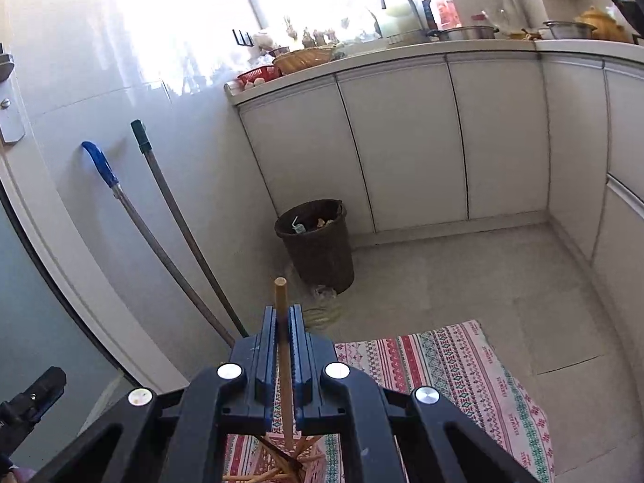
Q1. Which side of the image, left or right, is nearer to the cloth seen at (452, 371)?
A1. right

Q2. Would you need to add to the cloth seen at (452, 371)'s x-coordinate to reach the centre's x?
A2. no

